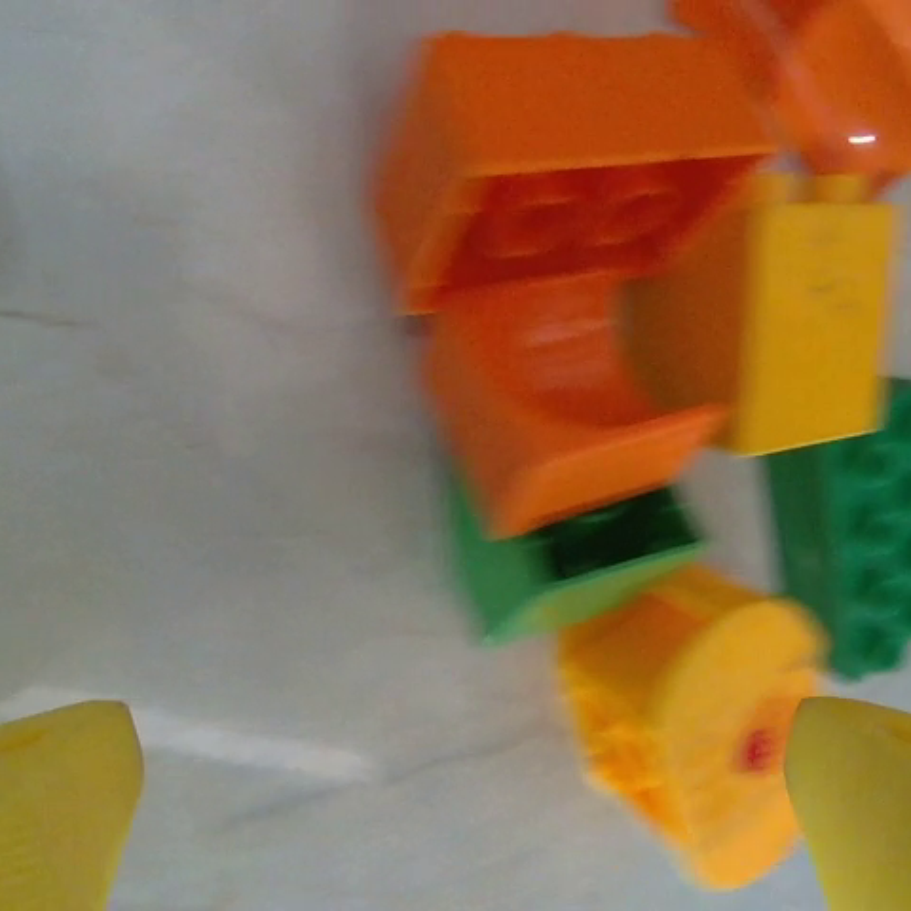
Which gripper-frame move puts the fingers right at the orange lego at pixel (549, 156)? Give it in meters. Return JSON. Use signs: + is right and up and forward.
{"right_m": 0.010, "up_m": 0.066, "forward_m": 0.023}
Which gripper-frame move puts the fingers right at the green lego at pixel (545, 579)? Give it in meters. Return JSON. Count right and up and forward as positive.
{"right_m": 0.012, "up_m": 0.009, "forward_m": 0.021}
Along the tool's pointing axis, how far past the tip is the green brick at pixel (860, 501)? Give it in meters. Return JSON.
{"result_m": 0.065}
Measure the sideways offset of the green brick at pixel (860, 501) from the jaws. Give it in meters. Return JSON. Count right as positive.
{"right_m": 0.083}
